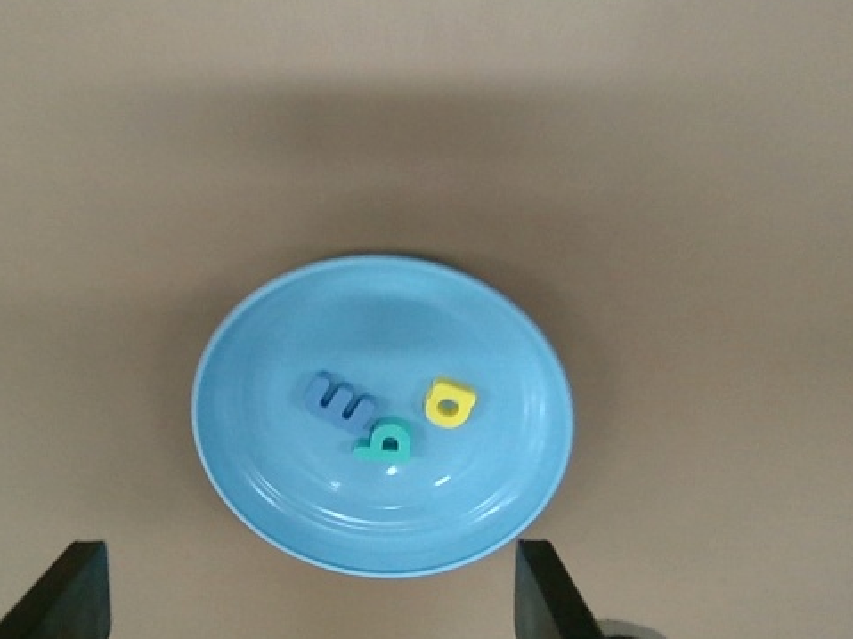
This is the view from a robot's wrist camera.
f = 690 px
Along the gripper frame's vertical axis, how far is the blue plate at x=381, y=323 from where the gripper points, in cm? It's 3.0 centimetres up.
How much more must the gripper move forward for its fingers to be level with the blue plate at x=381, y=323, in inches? Close to 7.8 inches.
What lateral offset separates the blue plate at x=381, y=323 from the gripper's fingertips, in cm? It comes to 2.2 centimetres right.
